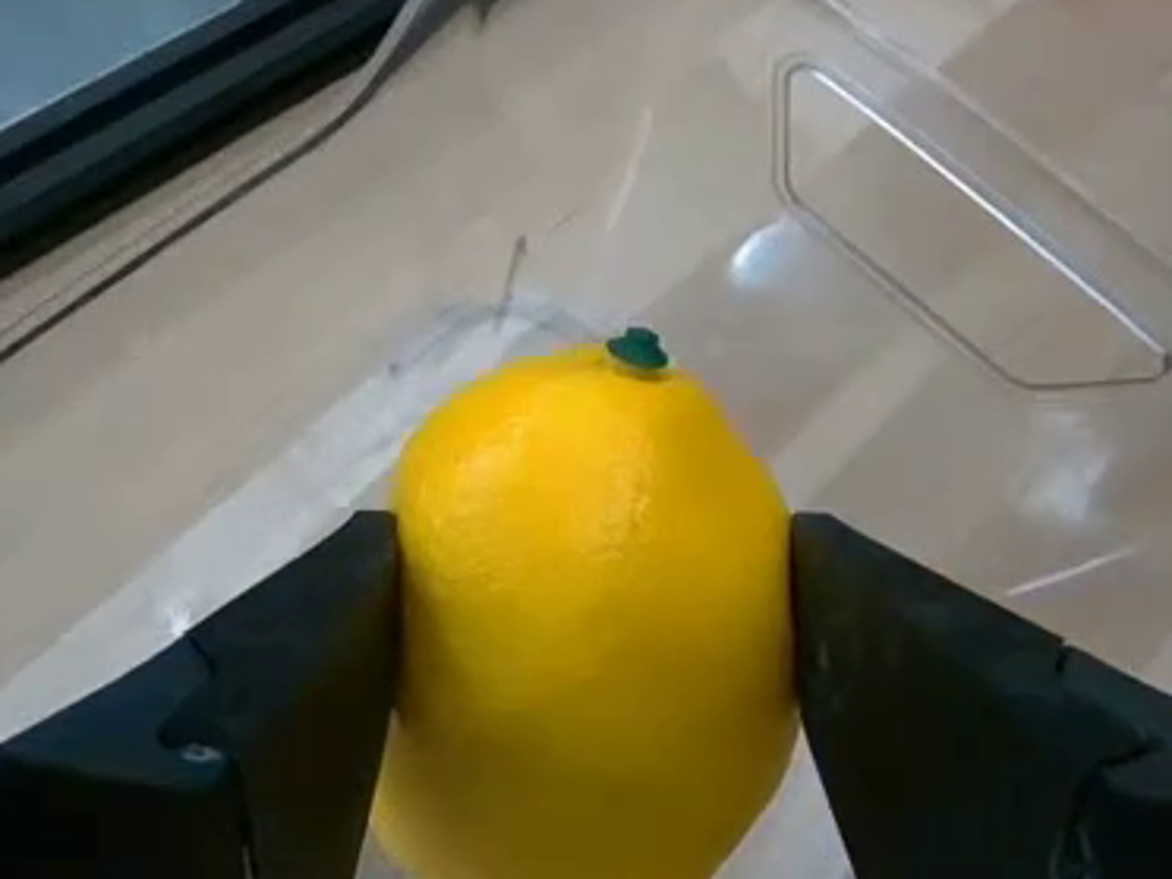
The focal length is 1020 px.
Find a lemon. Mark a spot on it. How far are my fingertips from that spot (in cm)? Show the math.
Where the fingertips would meet: pixel (604, 557), depth ≈ 11.0 cm
Lemon: pixel (597, 697), depth ≈ 9.1 cm
Forward = object depth - fingertip depth = 9.1 - 11.0 = -1.9 cm
Right of the fingertips ≈ -0.2 cm
Down from the fingertips ≈ 0.9 cm
Distance = √(forward² + right² + down²) = √((-1.9)² + (-0.2)² + 0.9²) = 2.1 cm
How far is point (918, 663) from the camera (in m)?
0.075
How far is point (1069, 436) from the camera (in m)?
0.259
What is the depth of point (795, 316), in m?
0.263
